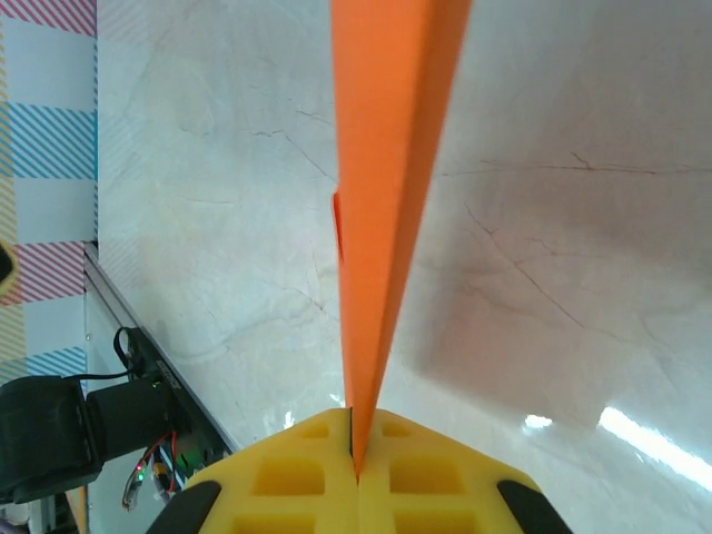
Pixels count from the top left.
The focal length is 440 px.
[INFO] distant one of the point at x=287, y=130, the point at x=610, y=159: the point at x=287, y=130
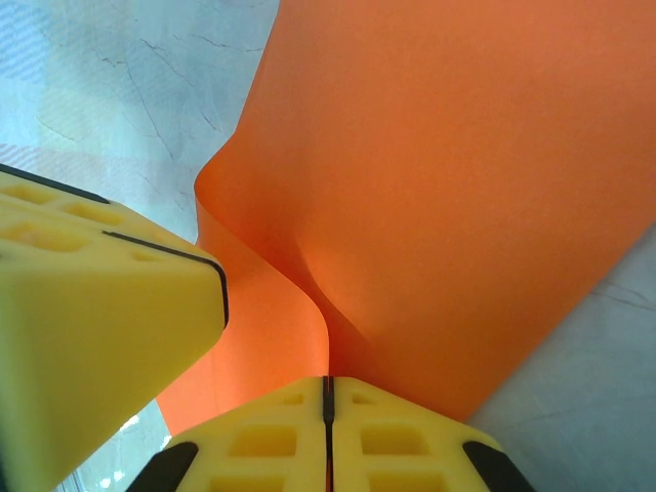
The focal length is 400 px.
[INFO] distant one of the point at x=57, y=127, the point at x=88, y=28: the point at x=57, y=127
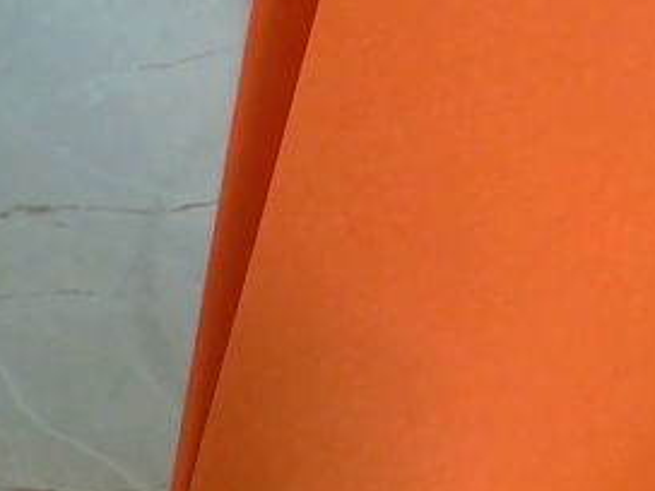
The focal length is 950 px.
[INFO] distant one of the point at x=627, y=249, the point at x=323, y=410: the point at x=627, y=249
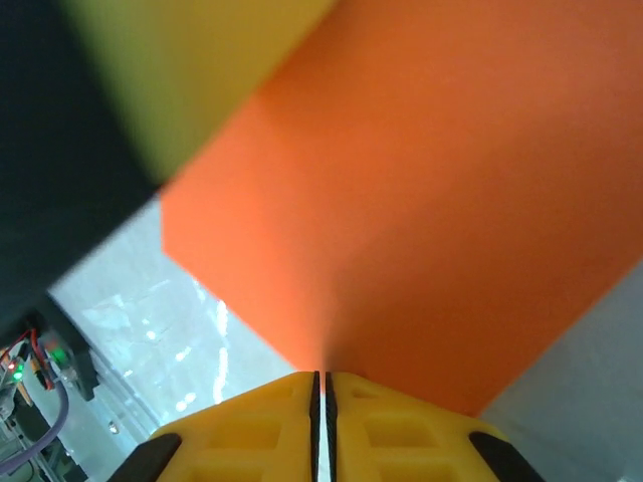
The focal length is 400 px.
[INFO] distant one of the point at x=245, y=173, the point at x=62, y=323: the point at x=62, y=323
